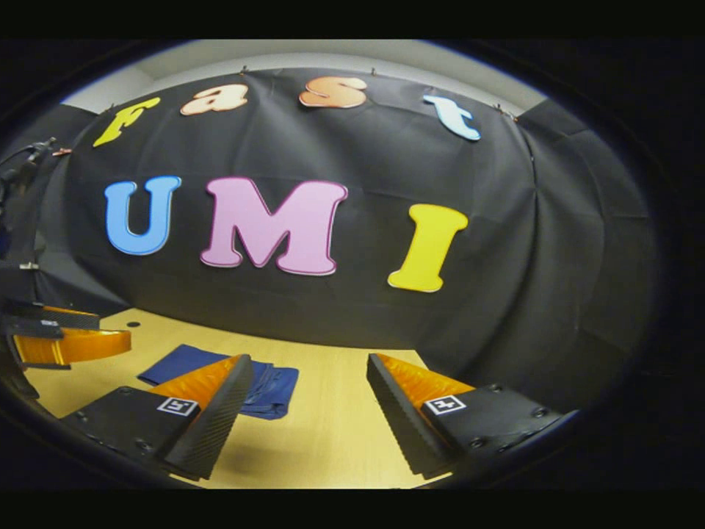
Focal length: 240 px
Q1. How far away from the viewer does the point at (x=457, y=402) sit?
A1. The camera is 76 millimetres from the point at (x=457, y=402).

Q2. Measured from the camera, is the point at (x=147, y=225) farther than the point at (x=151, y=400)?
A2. yes

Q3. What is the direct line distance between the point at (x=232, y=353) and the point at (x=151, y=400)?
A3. Roughly 690 millimetres in a straight line.

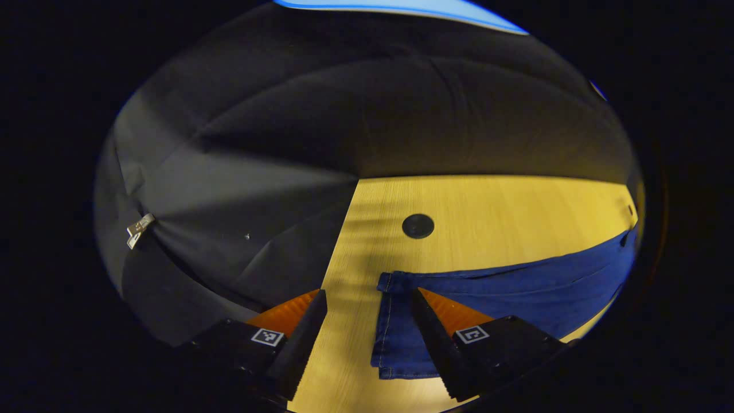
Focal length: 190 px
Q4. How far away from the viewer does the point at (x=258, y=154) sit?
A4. The camera is 323 millimetres from the point at (x=258, y=154).

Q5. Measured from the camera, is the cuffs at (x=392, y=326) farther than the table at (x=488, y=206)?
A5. no

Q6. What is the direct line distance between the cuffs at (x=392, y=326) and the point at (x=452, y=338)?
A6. Roughly 145 millimetres in a straight line.

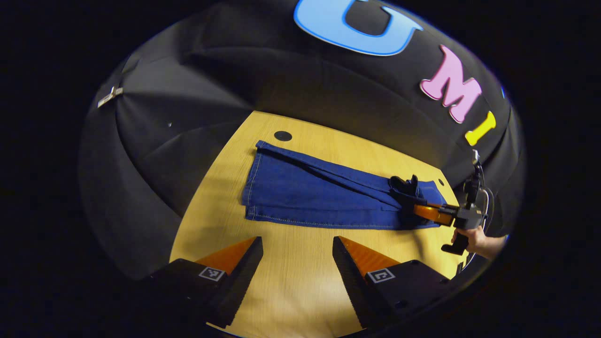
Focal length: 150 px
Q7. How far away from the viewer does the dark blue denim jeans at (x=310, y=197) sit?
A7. The camera is 299 millimetres from the dark blue denim jeans at (x=310, y=197).

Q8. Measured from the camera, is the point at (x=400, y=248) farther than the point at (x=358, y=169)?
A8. no

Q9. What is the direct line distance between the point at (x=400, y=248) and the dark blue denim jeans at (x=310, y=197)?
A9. Roughly 284 millimetres in a straight line.

